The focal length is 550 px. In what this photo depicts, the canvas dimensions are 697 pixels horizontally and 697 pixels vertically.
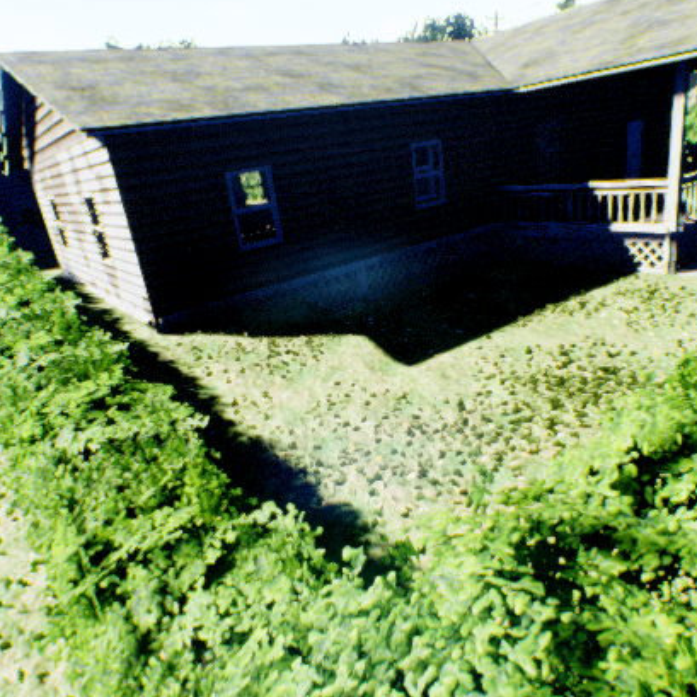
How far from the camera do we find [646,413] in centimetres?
332

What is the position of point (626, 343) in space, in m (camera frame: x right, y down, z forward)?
(4.65, -0.09, 9.07)

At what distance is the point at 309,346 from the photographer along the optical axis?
10.2m

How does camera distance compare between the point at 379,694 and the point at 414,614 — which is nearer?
the point at 379,694

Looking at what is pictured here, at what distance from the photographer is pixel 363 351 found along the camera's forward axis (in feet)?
32.4

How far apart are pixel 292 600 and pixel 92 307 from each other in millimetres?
11978

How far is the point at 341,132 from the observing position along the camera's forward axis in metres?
12.3

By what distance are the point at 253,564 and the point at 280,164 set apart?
988cm

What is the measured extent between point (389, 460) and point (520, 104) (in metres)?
12.9

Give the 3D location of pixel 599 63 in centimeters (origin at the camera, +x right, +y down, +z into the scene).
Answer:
(547, -621, 1192)

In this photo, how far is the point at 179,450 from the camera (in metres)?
4.26

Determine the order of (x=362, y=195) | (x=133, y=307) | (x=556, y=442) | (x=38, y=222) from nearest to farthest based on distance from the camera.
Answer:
(x=556, y=442), (x=133, y=307), (x=362, y=195), (x=38, y=222)

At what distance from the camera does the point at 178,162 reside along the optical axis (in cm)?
1041

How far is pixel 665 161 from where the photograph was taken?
20.7m

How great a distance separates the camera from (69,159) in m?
12.4

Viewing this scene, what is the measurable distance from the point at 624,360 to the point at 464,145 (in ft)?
27.7

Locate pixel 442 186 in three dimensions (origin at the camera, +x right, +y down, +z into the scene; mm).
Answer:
(2480, -4278, 14440)

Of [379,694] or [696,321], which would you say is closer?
[379,694]

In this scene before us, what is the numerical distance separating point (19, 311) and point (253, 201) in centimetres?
4740

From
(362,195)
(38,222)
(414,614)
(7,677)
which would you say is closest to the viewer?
(414,614)

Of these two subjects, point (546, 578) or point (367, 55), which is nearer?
point (546, 578)

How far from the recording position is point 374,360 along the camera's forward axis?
9.55m

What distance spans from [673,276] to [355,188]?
7467mm
